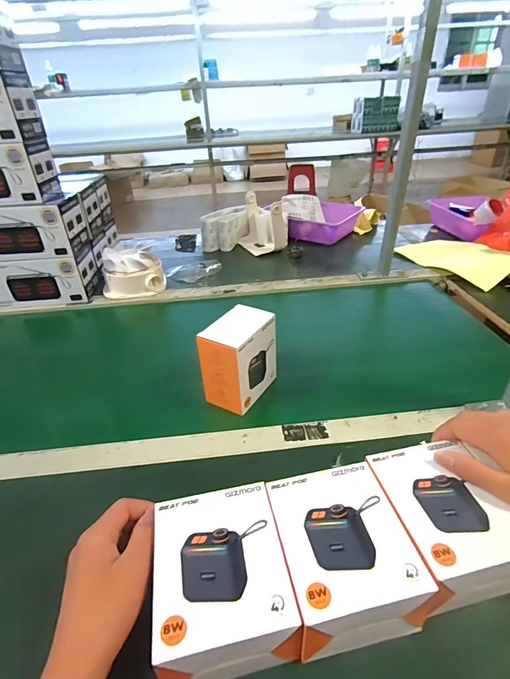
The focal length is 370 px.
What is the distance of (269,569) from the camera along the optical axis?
270mm

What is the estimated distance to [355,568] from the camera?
26.7 cm

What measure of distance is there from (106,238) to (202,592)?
0.854 m

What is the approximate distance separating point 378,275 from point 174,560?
709 millimetres

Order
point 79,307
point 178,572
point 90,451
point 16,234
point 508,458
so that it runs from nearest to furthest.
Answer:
point 178,572, point 508,458, point 90,451, point 16,234, point 79,307

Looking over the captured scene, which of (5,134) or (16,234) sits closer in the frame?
(5,134)

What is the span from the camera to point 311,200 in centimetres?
109.6

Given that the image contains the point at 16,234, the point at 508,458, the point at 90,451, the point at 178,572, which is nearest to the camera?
the point at 178,572

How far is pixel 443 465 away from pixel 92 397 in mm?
760

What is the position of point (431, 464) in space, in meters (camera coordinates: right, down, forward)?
(0.161, 0.114, 0.335)

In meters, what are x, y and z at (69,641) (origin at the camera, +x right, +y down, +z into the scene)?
(-0.123, 0.201, 0.244)

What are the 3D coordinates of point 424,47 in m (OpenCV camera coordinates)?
(0.278, -0.479, 0.602)

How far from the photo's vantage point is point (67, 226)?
701mm

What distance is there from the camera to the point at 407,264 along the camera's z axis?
0.876 meters

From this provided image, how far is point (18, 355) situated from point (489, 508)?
2.855 feet

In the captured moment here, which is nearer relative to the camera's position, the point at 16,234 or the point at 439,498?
the point at 439,498

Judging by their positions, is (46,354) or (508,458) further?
(46,354)

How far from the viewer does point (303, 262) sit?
964 millimetres

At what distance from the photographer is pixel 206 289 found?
0.811m

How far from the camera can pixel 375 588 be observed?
256 millimetres

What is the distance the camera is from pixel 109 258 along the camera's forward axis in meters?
0.765

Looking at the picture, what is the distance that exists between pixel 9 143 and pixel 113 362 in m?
0.462

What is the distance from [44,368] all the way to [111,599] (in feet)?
2.246
